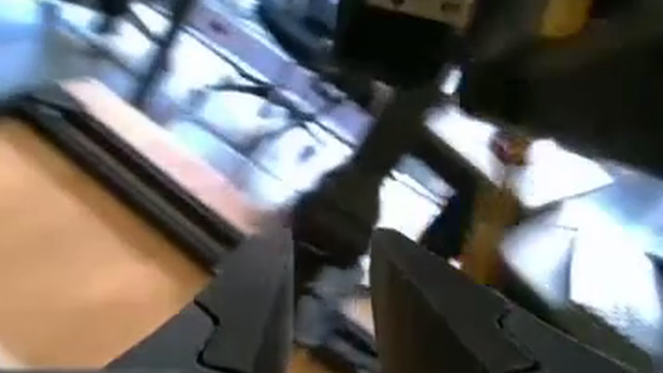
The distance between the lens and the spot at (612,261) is 112 centimetres.
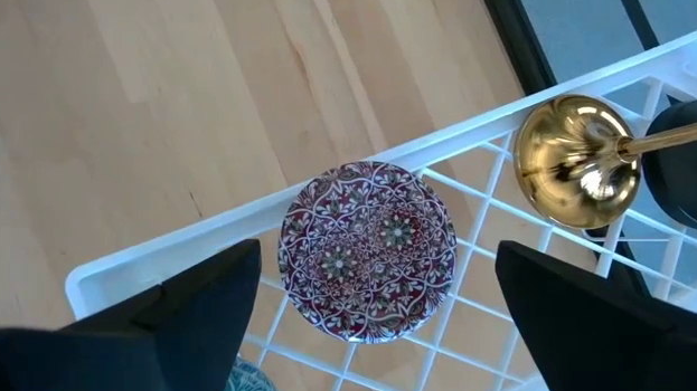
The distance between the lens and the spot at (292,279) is 12 centimetres.
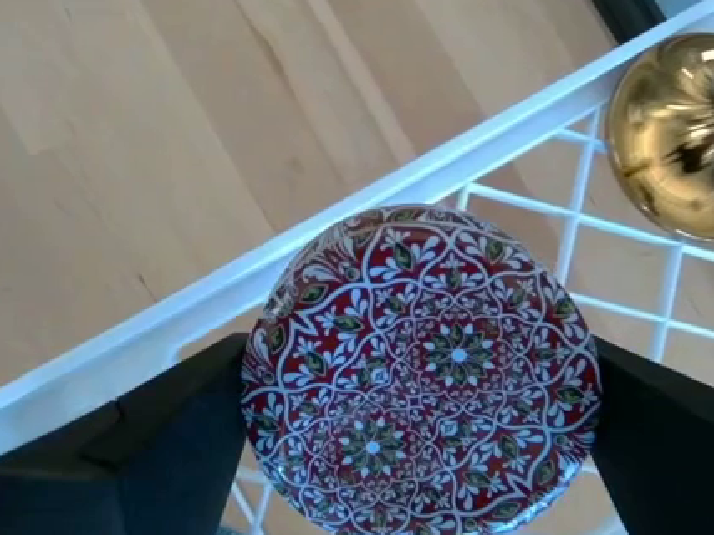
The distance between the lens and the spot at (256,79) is 31 centimetres.
